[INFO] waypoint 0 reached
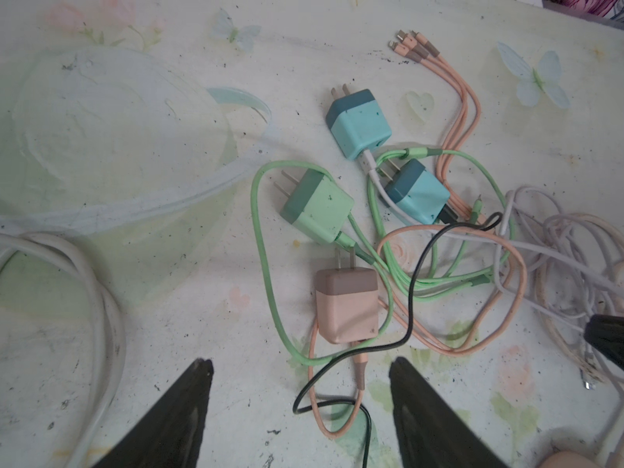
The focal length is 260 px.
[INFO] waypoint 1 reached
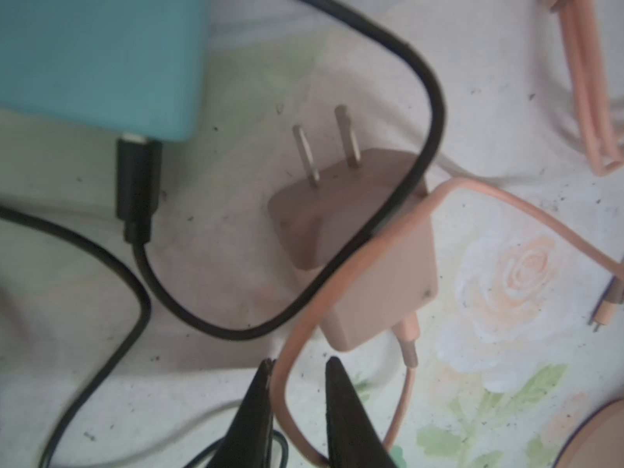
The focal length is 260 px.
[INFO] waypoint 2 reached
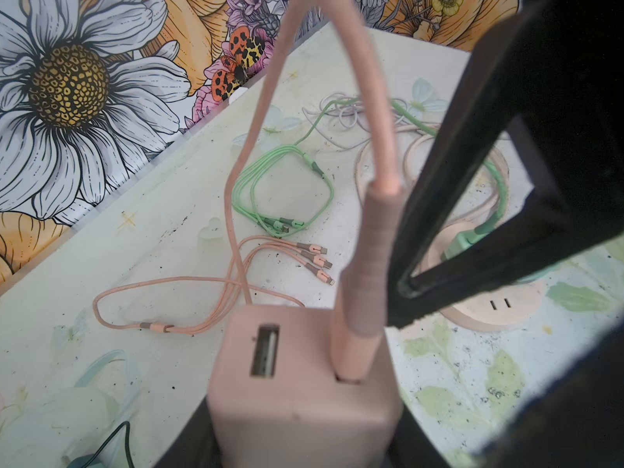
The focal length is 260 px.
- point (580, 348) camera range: 254 mm
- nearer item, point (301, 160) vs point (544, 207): point (544, 207)
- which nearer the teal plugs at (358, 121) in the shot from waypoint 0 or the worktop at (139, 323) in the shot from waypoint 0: the worktop
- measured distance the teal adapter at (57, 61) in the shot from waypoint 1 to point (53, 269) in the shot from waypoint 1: 55 mm
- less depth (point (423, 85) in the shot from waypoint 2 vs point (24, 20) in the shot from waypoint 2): point (24, 20) in the shot from waypoint 2
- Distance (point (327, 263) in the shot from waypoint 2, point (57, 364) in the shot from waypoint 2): 325 mm
